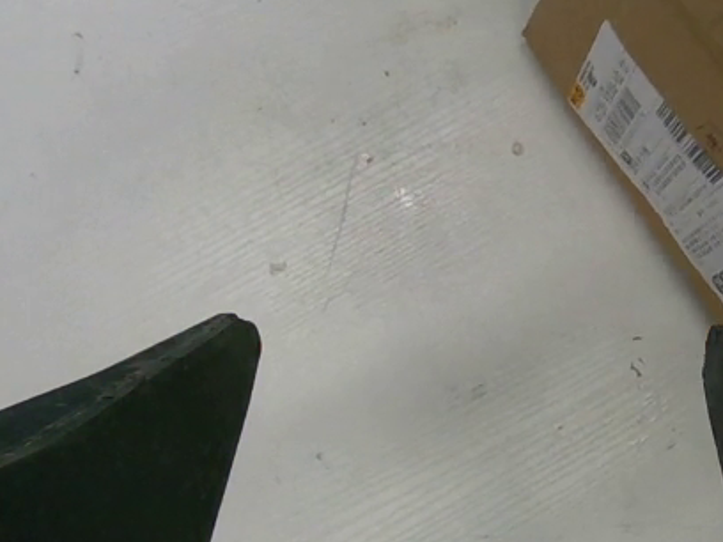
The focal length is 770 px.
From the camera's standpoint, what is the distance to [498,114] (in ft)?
1.287

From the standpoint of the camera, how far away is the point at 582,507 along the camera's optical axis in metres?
0.388

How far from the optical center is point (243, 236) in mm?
406

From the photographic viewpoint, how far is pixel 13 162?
41.8cm

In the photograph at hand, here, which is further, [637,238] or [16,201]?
[16,201]

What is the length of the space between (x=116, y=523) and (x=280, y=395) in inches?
11.81

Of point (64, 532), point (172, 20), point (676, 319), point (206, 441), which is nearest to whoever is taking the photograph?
point (64, 532)

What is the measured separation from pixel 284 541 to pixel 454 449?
0.097 m

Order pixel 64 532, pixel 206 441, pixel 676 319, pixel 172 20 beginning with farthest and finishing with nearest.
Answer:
1. pixel 172 20
2. pixel 676 319
3. pixel 206 441
4. pixel 64 532

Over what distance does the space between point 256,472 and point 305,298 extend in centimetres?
9.1

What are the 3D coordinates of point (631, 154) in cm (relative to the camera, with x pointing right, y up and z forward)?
(12.3, 5.3, 33.4)

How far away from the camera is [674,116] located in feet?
0.909

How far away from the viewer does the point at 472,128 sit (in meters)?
0.394

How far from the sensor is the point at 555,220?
38.9 centimetres

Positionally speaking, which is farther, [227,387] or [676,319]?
[676,319]

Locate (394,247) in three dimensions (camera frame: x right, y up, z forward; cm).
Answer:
(1.8, 1.2, 39.8)

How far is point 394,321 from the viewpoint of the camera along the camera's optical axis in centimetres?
39.8

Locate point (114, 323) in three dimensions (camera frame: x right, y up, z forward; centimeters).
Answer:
(-12.1, -2.6, 41.3)

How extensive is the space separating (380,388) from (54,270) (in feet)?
0.568

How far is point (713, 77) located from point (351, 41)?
0.683ft

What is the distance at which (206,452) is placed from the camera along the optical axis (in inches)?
5.27

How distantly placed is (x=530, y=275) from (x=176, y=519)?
294mm
